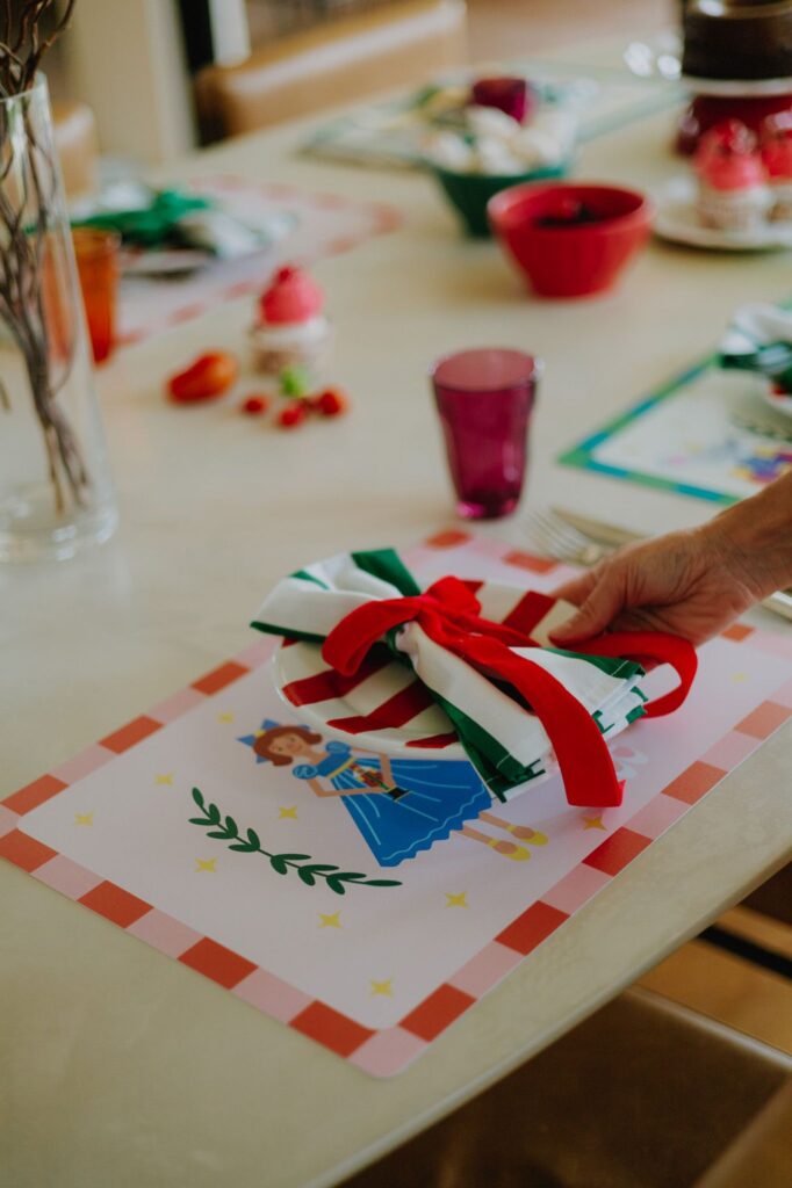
From the viewpoint of this photo, the red ribbon is 104 cm away.
The distance from the camera to the placemat at <553, 84> comes out to 213 cm.
Of the two, the red ceramic bowl at <570, 240> and the white plate at <360, 704>, the one nearest the camera is the white plate.
Weighing the spot at <477, 937> against the purple glass tumbler at <486, 426> for camera distance, the nearer is the spot at <477, 937>.
Measured in 3D, the distance from the white plate at <360, 704> to the red ribbon at <518, 671> is 9 cm.
